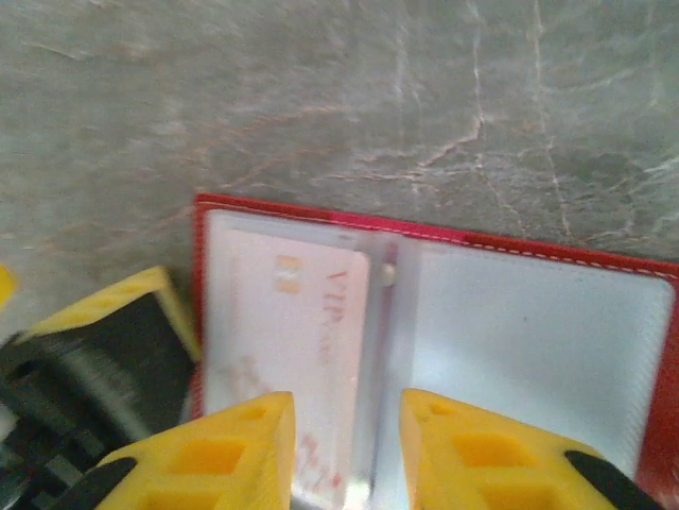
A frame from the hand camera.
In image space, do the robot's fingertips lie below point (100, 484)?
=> No.
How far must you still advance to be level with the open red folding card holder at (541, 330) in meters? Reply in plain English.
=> Only counting the approach direction, the open red folding card holder at (541, 330) is forward of the fingertip plane by 0.019 metres.
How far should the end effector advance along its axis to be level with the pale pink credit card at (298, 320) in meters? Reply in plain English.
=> The remaining forward travel before the fingers are even with the pale pink credit card at (298, 320) is 0.052 metres.
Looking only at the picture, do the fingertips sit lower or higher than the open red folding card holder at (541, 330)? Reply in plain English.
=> The fingertips are lower in the picture.
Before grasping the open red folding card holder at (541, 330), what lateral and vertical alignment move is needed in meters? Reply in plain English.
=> The planar move that aligns the end effector with the open red folding card holder at (541, 330) is 0.051 metres right and 0.007 metres up.
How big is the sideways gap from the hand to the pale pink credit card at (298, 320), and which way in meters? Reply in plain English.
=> The lateral move that lines the hand up with the pale pink credit card at (298, 320) is 0.016 metres left.
